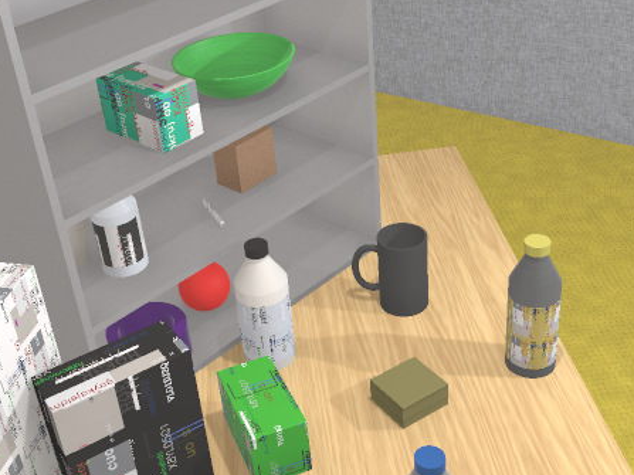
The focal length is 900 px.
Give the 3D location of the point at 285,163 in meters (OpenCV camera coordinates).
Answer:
(-0.047, -0.109, 1.334)

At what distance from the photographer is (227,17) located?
1030mm

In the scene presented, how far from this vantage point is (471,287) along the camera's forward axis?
4.301ft

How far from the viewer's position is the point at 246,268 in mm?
1125

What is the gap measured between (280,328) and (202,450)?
215 millimetres

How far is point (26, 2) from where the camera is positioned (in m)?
1.055

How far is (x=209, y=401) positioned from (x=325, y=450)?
0.566ft

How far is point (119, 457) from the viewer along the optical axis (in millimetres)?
932

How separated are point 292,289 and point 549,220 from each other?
1.751 m

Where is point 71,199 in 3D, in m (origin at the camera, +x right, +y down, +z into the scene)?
(-0.274, -0.043, 0.992)

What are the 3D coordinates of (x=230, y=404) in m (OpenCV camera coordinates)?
(-0.100, 0.193, 1.043)

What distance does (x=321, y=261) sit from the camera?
1374 millimetres

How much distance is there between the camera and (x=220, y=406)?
3.737 feet

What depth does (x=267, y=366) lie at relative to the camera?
108.0 centimetres

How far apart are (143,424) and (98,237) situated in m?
0.268

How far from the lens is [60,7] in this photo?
1092mm

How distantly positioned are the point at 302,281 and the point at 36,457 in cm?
51.5
